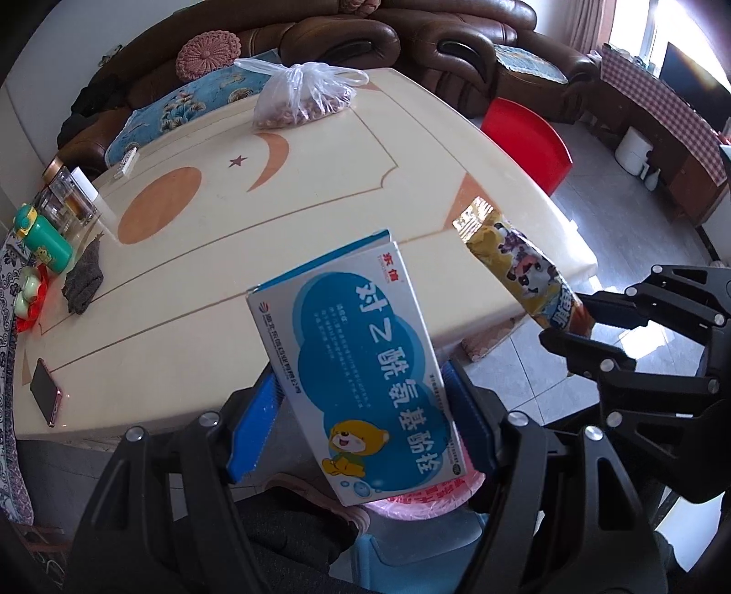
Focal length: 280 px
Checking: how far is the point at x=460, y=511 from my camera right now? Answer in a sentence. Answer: Looking through the camera, the point at x=460, y=511 is about 527 mm away.
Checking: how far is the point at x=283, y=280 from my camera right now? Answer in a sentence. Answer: Looking through the camera, the point at x=283, y=280 is about 101 mm away.
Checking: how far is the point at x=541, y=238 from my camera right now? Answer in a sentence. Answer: Looking through the camera, the point at x=541, y=238 is about 326 mm away.
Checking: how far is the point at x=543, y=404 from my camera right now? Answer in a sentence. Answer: Looking through the camera, the point at x=543, y=404 is about 636 mm away.
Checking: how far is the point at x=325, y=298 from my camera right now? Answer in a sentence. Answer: Looking through the camera, the point at x=325, y=298 is about 100 mm away.
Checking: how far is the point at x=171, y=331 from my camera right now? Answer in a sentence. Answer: Looking through the camera, the point at x=171, y=331 is about 283 mm away.
